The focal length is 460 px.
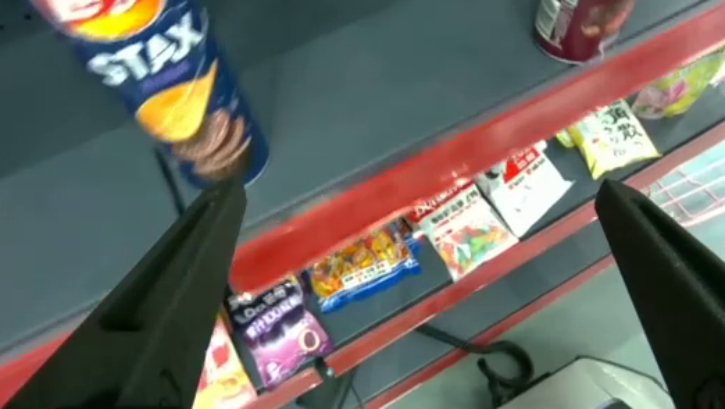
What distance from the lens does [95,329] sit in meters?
0.081

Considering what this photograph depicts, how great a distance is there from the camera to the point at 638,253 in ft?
0.346

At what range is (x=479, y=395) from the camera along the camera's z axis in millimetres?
1091

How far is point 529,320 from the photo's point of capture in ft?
3.810

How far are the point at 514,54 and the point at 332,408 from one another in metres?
0.852

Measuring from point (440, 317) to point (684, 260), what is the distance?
102.8 centimetres

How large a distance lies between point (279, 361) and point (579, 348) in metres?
0.842

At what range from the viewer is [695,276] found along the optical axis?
0.298ft

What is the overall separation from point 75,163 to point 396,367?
85.3 cm

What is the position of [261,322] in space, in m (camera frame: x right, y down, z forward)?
(-0.150, 0.177, 0.690)

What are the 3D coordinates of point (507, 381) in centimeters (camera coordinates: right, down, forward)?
(34.7, 42.3, 105.7)

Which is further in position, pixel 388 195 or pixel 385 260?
pixel 385 260

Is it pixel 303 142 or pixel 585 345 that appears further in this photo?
pixel 585 345

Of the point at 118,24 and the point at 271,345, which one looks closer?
the point at 118,24

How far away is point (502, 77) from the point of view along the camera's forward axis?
352 mm

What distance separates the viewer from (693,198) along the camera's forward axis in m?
1.196

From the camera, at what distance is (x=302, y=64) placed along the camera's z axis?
1.248ft

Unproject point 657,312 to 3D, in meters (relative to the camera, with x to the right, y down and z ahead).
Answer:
(0.066, 0.024, 0.097)

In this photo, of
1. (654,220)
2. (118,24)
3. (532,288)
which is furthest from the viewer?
(532,288)

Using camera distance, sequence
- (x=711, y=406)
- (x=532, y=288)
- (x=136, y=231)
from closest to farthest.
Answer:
1. (x=711, y=406)
2. (x=136, y=231)
3. (x=532, y=288)

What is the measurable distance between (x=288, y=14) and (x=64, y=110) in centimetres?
20.1

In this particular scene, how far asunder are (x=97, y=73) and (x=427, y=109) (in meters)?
0.212

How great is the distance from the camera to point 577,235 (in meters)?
1.148
